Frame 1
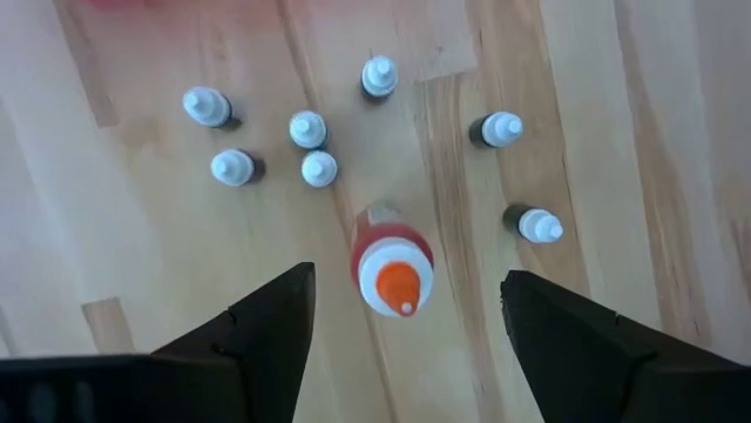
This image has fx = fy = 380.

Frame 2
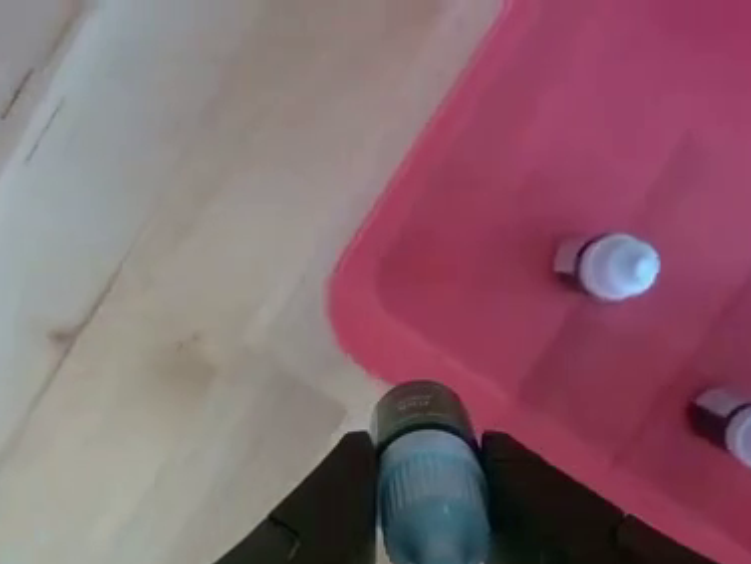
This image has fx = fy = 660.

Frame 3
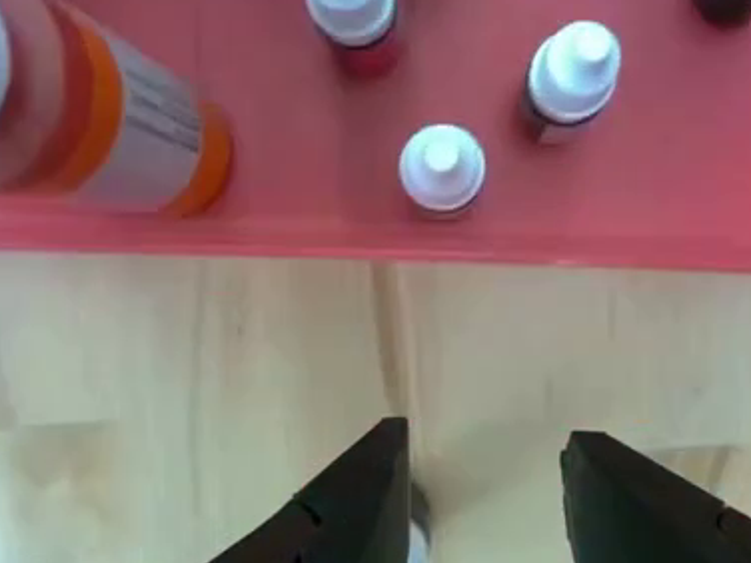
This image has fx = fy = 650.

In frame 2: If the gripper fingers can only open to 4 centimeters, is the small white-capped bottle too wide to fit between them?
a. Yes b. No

b. No

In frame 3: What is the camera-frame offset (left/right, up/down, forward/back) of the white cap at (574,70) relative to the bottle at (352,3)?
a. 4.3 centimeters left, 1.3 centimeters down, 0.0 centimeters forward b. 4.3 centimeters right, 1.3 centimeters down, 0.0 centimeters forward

b. 4.3 centimeters right, 1.3 centimeters down, 0.0 centimeters forward

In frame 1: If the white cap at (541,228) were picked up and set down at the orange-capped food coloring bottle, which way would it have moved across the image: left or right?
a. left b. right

a. left

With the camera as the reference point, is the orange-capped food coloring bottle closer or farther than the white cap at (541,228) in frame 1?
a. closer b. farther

a. closer

